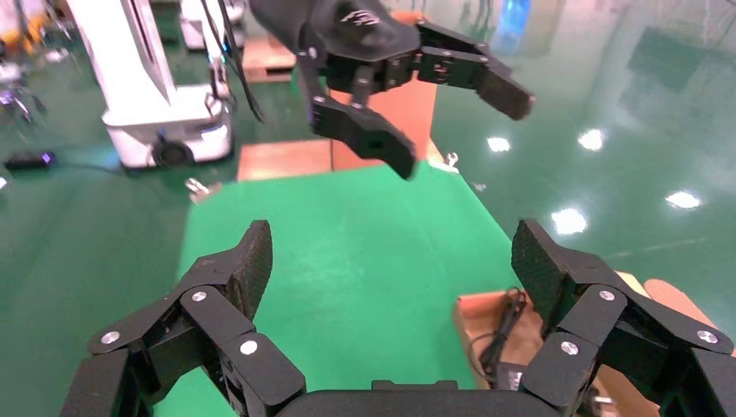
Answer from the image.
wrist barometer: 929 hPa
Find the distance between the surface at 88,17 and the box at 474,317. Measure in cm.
200 centimetres

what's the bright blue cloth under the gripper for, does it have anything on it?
The cloth is actually green, and there's an open box with a black cable at its right side.

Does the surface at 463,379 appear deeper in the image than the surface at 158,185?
no

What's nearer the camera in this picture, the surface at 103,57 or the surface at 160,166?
the surface at 103,57

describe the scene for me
A wrist view looks past two black gripper fingers at a green sheet, with an open box holding a dark cable at the lower right. Another black gripper reaches in from above, and a white machine base stands behind on a shiny green floor. Bright lights reflect off the floor to the right.

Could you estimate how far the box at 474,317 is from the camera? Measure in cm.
57 centimetres

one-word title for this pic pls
Grippers

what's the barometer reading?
929 hPa

